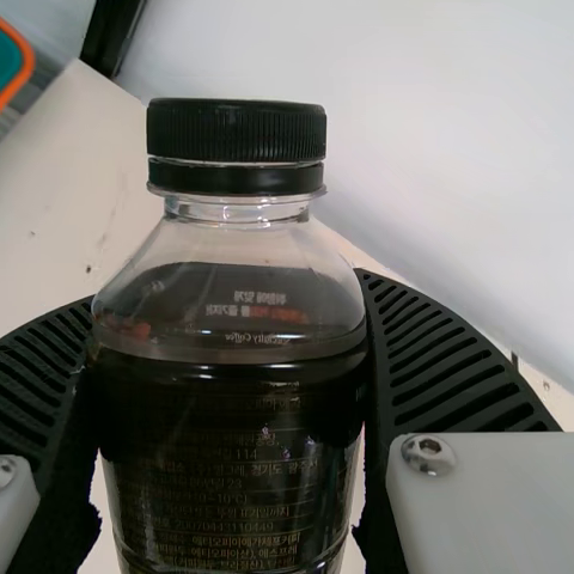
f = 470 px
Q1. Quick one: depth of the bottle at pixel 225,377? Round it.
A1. 8 cm.

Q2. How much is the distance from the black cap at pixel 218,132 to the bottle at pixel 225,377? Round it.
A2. 4 cm.

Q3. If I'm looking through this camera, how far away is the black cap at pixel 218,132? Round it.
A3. 9 cm.

